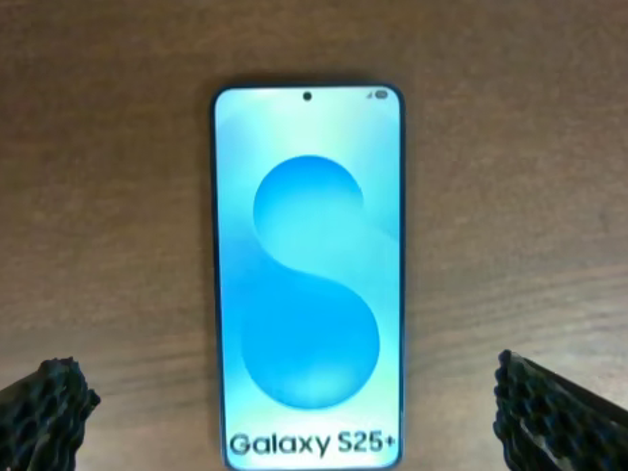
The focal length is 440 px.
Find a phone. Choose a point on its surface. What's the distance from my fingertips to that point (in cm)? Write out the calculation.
Where the fingertips would meet: at (291, 383), depth ~ 9.5 cm
Phone: at (309, 140), depth ~ 17.2 cm
Forward = object depth - fingertip depth = 17.2 - 9.5 = 7.7 cm
Right of the fingertips ~ 0.6 cm
Down from the fingertips ~ -6.8 cm
Straight-line distance = sqrt(forward**2 + right**2 + down**2) = sqrt(7.7**2 + 0.6**2 + (-6.8)**2) = 10.3 cm
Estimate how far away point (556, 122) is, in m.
0.18
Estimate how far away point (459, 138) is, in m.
0.18
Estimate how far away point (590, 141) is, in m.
0.18
